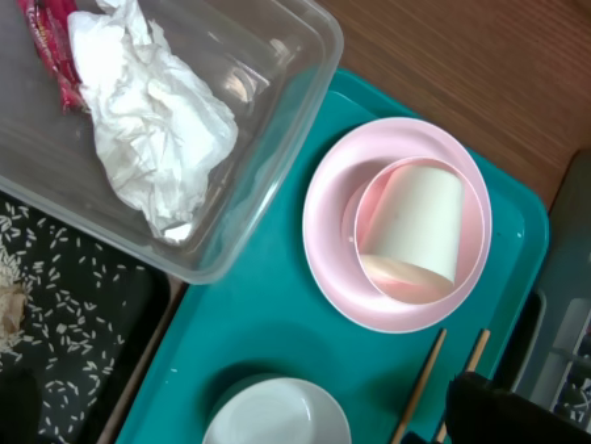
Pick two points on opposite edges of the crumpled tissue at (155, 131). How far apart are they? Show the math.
True size ≈ 14.2 cm
Opposite edges: (68, 27), (206, 192)
Size in the image = sqrt((206 - 68)^2 + (192 - 27)^2) = 215 px
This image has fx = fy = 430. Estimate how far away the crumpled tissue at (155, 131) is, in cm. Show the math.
Distance = focal length * true size / size in the image = 430 * 14.2 / 215 = 28.4 cm
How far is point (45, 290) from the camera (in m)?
0.317
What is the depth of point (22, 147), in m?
0.311
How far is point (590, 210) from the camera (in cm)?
40.4
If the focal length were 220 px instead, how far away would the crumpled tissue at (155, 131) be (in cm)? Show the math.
Distance = focal length * true size / size in the image = 220 * 14.2 / 215 = 14.5 cm
